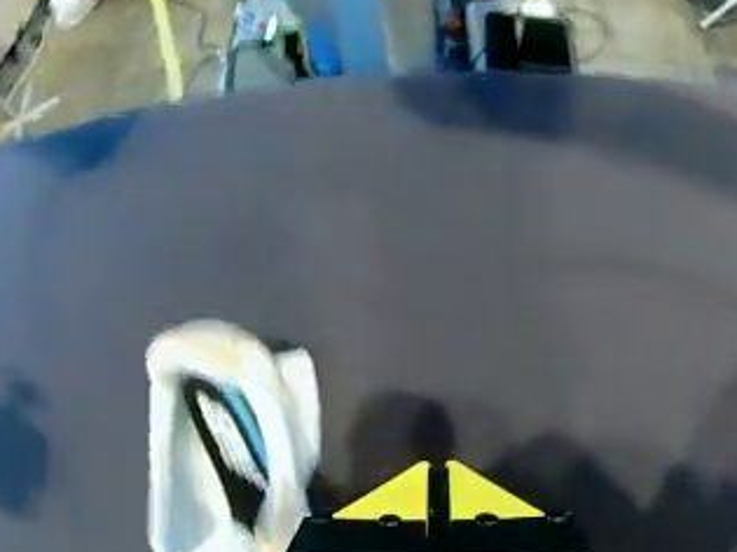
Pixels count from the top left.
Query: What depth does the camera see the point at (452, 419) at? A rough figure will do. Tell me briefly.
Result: 32 centimetres or so.
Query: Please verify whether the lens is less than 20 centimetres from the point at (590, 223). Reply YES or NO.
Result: NO
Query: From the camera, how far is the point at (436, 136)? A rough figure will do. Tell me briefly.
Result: It's about 40 centimetres away.
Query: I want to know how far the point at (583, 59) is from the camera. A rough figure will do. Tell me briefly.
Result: Looks like 132 centimetres.
